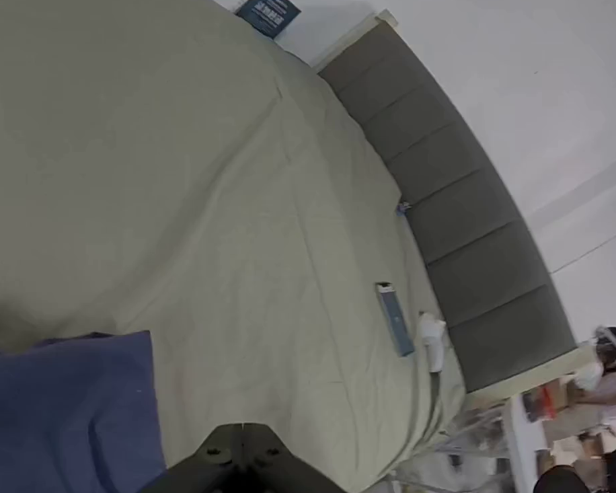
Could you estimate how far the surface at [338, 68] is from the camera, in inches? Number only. 47.7
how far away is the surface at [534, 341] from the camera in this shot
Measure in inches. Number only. 30.3
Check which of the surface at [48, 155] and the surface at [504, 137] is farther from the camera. surface at [504, 137]
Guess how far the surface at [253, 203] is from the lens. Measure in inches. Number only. 19.2
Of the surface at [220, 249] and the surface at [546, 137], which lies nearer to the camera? surface at [220, 249]
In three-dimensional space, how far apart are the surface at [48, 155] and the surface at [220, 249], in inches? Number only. 7.7
